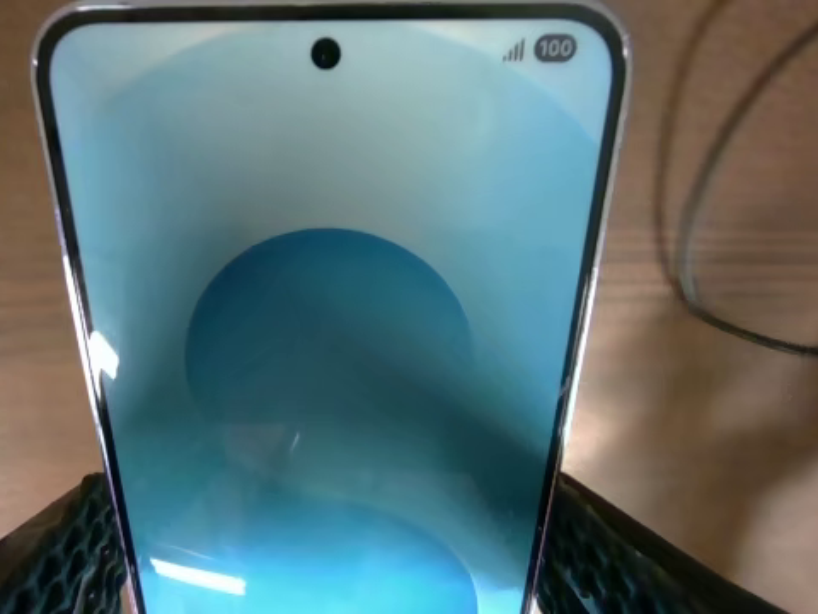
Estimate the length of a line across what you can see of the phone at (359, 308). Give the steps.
True size ≈ 7.3 cm
Endpoints: (74, 308), (588, 308)
Size in the image = 588 - 74 = 514 px
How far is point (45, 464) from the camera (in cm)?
25.5
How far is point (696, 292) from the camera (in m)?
0.30
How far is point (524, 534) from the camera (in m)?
0.09
